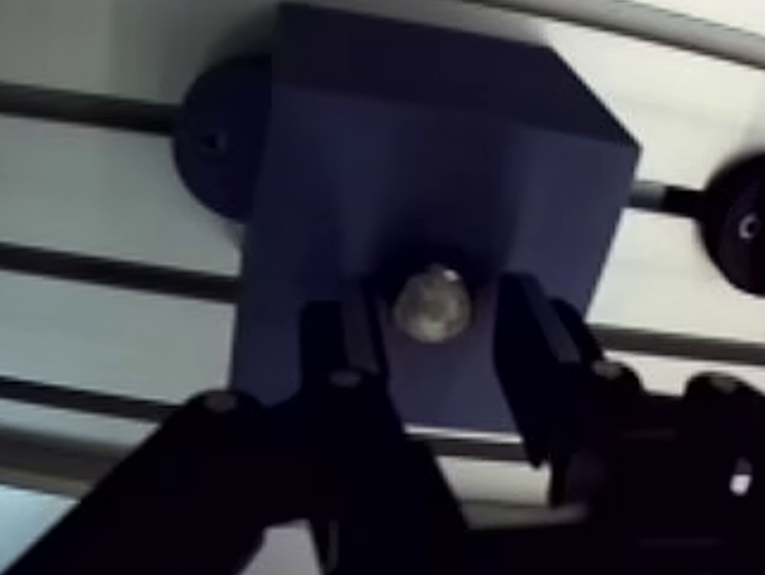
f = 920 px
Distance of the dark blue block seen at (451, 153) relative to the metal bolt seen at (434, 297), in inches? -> 1.1 in.
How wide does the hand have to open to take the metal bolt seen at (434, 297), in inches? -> 0.6 in.
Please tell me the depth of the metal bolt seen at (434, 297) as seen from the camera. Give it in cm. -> 17.7 cm.
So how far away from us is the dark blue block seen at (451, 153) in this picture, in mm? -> 174 mm.
